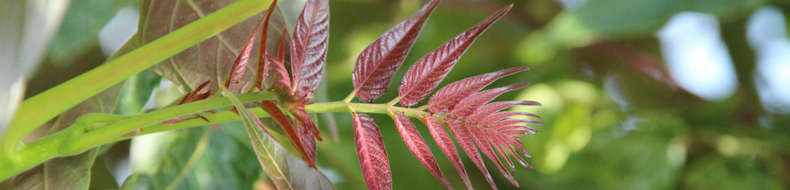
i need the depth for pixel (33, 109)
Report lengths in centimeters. 17.8 cm
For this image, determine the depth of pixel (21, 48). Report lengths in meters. 0.134 m
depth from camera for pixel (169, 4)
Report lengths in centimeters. 22.6 cm
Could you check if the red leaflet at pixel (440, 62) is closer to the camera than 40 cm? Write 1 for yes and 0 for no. 1
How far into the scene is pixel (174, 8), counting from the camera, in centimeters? 22.6 cm
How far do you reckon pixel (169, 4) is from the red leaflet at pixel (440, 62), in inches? 4.1 in
